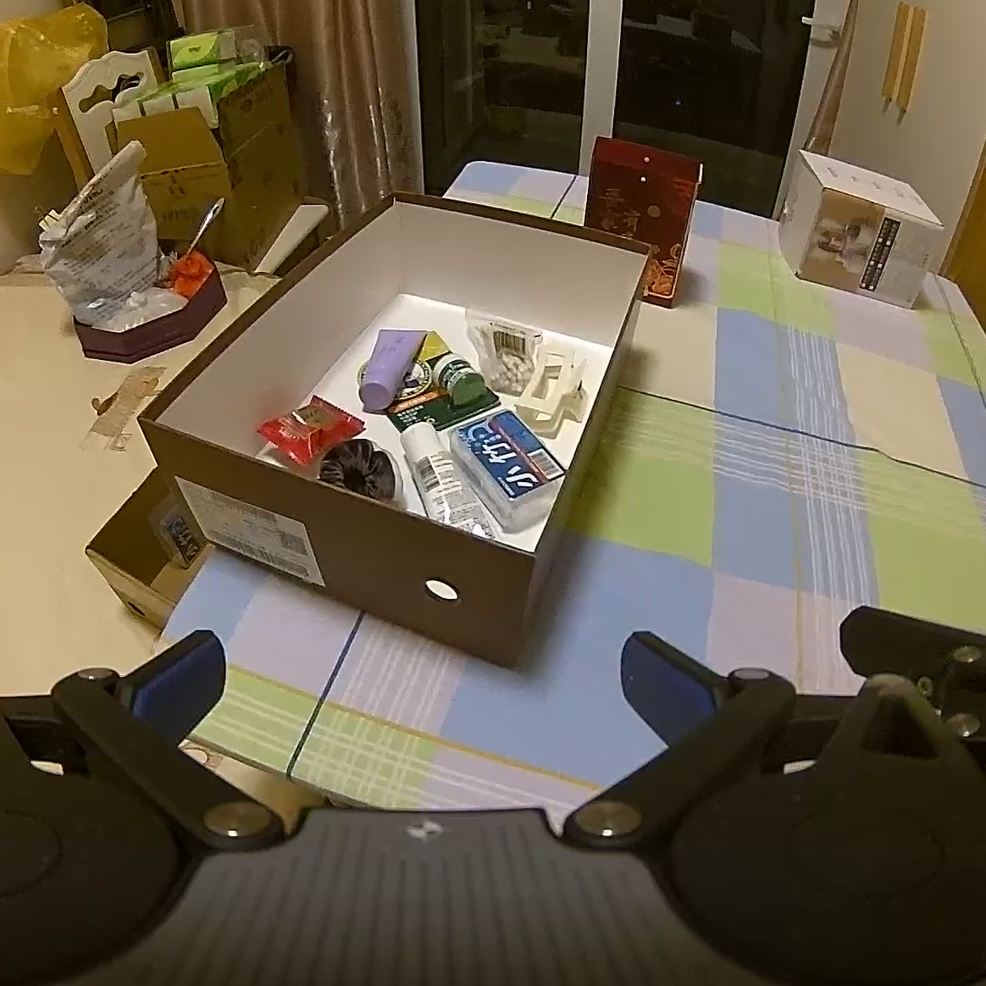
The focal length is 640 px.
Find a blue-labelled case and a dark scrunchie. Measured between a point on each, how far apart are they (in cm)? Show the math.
Blue-labelled case: pixel (506, 468), depth ≈ 43.5 cm
Dark scrunchie: pixel (357, 470), depth ≈ 43.4 cm
Offset across the image ≈ 10.2 cm
Depth offset = 43.5 - 43.4 = 0.1 cm
Total distance = √(offset across the image² + depth offset²) = √(10.2² + 0.1²) = 10.2 cm
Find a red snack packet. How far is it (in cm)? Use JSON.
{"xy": [309, 434], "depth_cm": 46.3}
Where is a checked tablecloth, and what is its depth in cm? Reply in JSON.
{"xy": [777, 470], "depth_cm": 47.1}
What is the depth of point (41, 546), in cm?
78.1
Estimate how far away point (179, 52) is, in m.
1.17
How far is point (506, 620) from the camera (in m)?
0.33
